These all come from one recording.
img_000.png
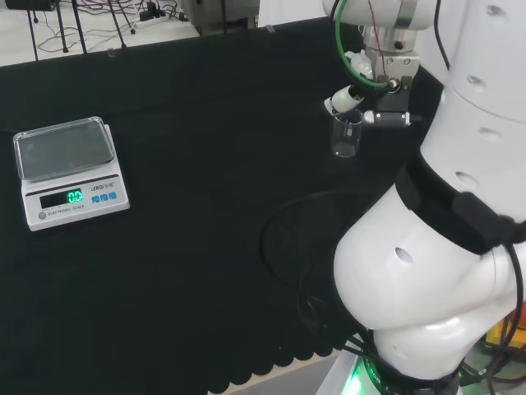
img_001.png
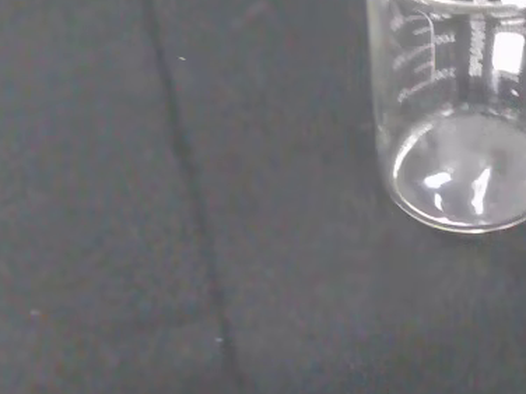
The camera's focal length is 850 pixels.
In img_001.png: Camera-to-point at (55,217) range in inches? 12.7
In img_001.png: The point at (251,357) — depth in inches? 10.8
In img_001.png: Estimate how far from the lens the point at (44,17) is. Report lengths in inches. 15.8
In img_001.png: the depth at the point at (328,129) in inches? 13.2
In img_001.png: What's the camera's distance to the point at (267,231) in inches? 12.1
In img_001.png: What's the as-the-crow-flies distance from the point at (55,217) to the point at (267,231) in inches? 3.2
